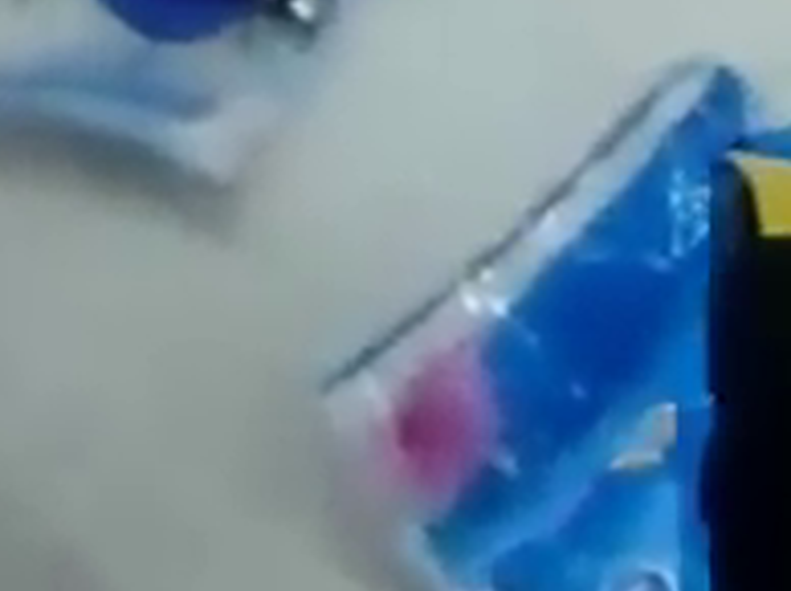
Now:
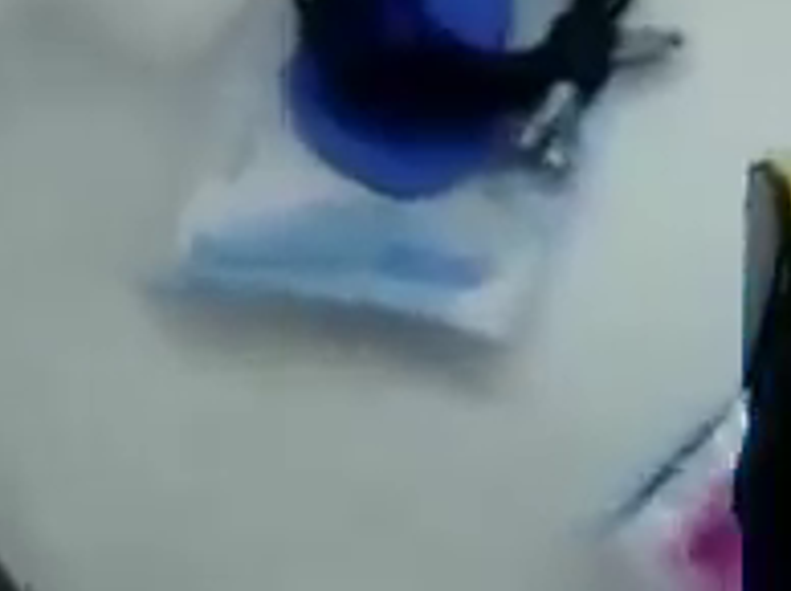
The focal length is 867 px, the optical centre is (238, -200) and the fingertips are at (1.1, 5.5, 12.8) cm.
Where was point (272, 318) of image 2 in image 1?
[29, 144]
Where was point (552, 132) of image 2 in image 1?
out of view
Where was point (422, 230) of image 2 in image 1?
[171, 70]
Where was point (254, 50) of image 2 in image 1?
out of view
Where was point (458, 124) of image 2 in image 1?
out of view
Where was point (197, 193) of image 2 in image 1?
out of view
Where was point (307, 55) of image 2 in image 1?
out of view
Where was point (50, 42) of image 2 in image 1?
out of view
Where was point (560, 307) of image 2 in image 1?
[297, 159]
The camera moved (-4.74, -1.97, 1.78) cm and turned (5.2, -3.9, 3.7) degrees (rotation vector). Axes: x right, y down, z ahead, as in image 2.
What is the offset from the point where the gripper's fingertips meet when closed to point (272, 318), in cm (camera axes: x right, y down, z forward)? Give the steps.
Same point in image 1: (29, 144)
Lens distortion: too large to triangulate
Depth by eye ~ 22.0 cm
Right of the camera ~ 1.0 cm
Down from the camera ~ 15.2 cm
From the fingertips = (right, down, depth) - fingertips = (1.0, 15.2, 22.0) - (1.1, 5.5, 12.8) = (-0.1, 9.7, 9.2) cm
Would closing now pinch that exact spot? no
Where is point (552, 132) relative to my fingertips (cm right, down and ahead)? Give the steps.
Same point in image 1: out of view, so can't triangulate
Depth by eye ~ 21.2 cm
Right of the camera ~ 8.5 cm
Down from the camera ~ 9.0 cm
From the fingertips = (right, down, depth) - fingertips = (8.5, 9.0, 21.2) - (1.1, 5.5, 12.8) = (7.4, 3.5, 8.4) cm
Would closing now pinch that exact spot? no
